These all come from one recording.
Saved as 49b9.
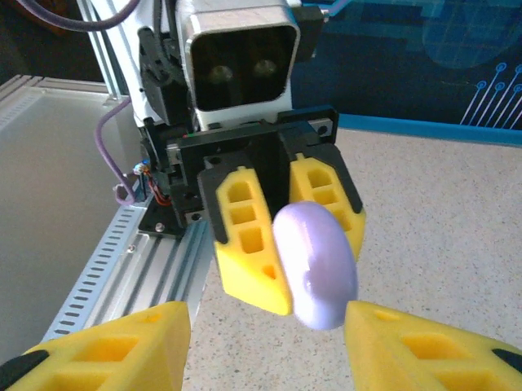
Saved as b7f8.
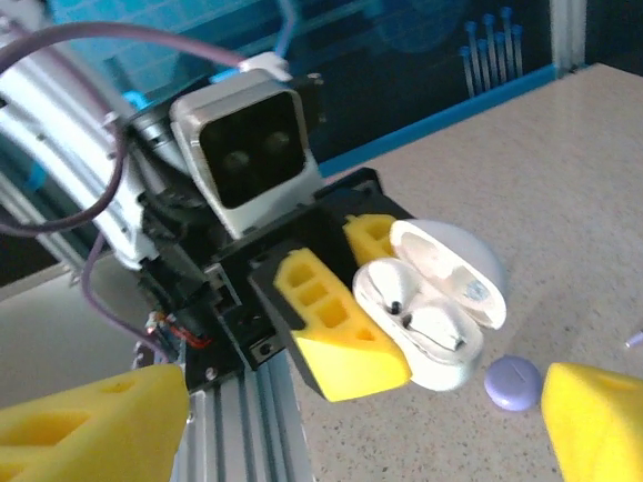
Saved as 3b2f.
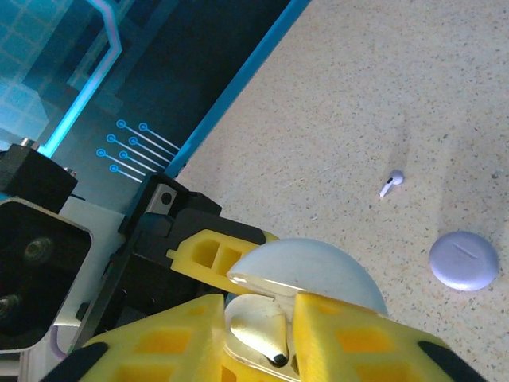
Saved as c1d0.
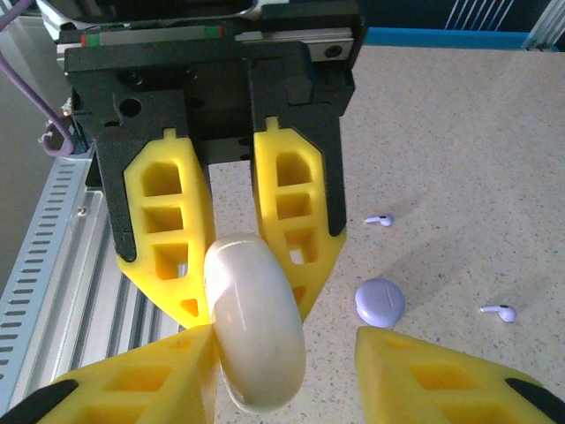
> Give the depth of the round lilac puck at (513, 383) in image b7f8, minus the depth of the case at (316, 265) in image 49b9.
10.9 in
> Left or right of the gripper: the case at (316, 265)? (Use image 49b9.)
right
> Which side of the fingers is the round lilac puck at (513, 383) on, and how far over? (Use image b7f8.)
5.3 in right
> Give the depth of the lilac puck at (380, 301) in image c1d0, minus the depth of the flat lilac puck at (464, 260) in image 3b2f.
3.3 in
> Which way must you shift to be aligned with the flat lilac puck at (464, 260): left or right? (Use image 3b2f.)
right
